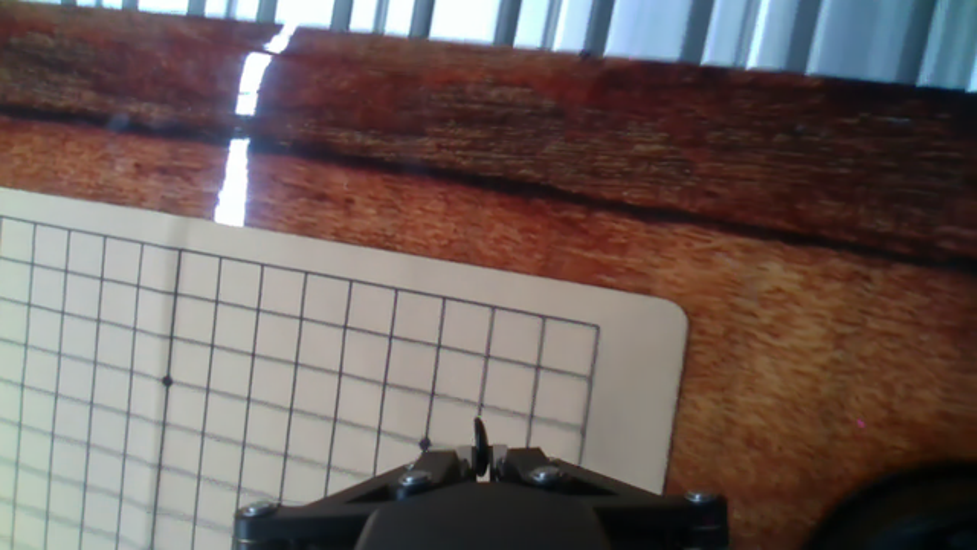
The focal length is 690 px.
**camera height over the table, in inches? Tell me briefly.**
The camera is at 11.6 in.

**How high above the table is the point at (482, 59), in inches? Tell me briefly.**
It's 0.0 in up.

